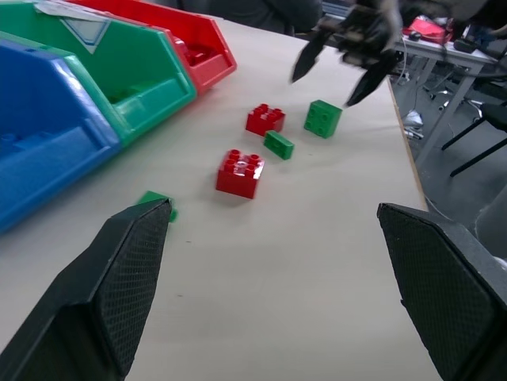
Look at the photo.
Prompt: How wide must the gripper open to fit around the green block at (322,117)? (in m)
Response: 0.034 m

